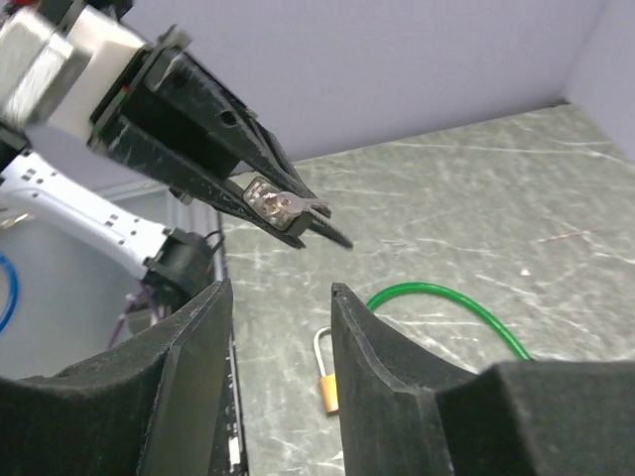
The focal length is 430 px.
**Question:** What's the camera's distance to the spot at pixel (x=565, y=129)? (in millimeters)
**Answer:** 808

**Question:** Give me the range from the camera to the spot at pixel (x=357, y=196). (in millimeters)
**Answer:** 751

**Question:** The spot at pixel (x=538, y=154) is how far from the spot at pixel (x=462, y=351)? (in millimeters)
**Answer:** 410

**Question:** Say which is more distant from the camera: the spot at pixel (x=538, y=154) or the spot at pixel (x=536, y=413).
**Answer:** spot at pixel (x=538, y=154)

